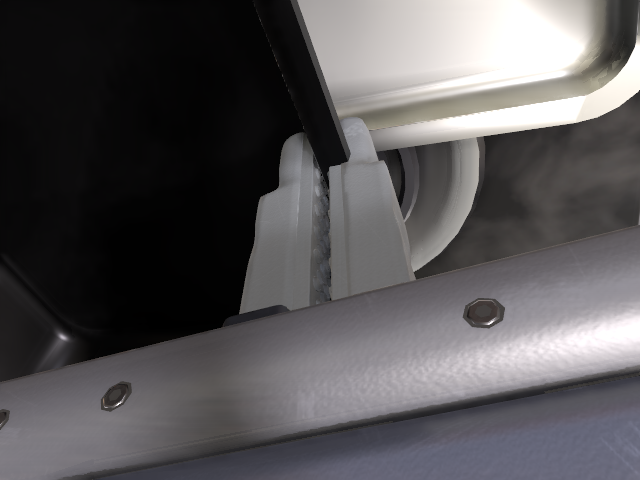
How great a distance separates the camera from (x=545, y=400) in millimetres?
50

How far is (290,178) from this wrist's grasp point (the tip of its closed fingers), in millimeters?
29

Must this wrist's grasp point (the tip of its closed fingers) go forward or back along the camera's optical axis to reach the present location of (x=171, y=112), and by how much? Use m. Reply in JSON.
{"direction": "forward", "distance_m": 0.030}

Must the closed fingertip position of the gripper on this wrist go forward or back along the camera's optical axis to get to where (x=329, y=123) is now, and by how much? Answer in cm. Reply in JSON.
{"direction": "back", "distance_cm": 3.4}

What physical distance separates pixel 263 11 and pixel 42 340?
9.93 inches

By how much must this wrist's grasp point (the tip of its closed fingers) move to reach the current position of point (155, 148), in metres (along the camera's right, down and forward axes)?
(-0.066, -0.009, 0.042)

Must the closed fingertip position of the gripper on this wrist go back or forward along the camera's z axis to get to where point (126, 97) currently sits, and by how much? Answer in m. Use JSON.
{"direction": "forward", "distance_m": 0.029}

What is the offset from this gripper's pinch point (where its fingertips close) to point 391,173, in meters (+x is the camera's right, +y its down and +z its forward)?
(0.034, -0.009, 0.117)

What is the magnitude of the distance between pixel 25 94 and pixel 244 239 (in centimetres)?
9.8

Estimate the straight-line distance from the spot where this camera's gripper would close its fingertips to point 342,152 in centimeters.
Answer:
3.0

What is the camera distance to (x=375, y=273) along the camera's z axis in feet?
0.299

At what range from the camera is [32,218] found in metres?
0.237

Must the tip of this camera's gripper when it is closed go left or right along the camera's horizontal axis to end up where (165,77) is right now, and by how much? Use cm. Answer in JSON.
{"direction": "left", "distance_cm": 5.6}

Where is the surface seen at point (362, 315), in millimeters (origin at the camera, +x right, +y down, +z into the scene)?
(6, 10, 67)

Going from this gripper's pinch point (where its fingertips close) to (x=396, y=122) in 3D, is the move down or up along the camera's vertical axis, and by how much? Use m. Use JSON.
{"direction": "up", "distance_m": 0.022}

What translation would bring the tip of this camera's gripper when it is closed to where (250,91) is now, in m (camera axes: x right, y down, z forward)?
(-0.027, -0.024, 0.018)

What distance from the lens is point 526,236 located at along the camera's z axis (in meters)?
0.281

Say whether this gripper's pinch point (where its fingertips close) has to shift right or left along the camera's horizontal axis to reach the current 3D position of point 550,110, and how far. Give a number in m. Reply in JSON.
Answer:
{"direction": "right", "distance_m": 0.082}

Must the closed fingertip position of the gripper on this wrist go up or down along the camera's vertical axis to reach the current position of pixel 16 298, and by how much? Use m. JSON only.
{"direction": "down", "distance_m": 0.057}

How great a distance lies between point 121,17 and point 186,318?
5.96 inches
